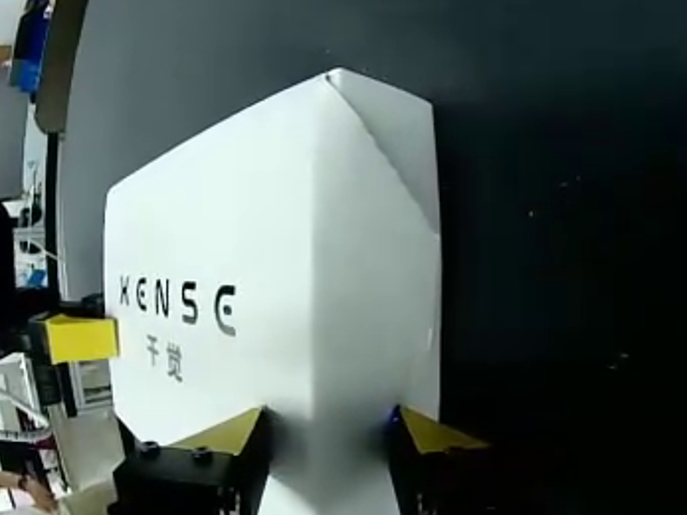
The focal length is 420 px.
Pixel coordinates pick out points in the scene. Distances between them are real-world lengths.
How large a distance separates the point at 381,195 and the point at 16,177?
3048 mm

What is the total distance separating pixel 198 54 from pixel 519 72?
199mm

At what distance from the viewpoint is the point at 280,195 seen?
0.106m

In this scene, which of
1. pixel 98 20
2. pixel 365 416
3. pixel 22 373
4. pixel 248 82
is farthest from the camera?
pixel 22 373

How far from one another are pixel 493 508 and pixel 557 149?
82 mm

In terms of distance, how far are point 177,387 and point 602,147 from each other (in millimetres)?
163

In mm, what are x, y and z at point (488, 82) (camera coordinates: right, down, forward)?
(40, -48, 102)

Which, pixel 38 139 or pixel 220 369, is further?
pixel 38 139

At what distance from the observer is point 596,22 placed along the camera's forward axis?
78mm

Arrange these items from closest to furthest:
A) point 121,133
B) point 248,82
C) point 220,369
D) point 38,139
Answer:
point 220,369 → point 248,82 → point 121,133 → point 38,139

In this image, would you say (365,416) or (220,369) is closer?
(365,416)

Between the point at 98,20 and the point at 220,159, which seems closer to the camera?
the point at 220,159

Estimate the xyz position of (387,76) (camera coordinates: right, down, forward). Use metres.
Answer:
(0.014, -0.059, 0.127)

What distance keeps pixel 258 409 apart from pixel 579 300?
0.089 m

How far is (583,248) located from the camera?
88mm

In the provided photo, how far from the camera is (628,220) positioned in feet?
0.260

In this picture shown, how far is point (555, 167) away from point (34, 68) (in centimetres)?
237.3

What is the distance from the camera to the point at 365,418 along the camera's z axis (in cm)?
10.5

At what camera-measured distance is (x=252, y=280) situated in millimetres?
114

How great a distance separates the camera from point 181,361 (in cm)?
14.7

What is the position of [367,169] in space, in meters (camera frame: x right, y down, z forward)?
(0.006, -0.022, 0.103)

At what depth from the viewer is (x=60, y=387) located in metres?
1.101

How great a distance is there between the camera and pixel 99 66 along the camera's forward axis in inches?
17.34
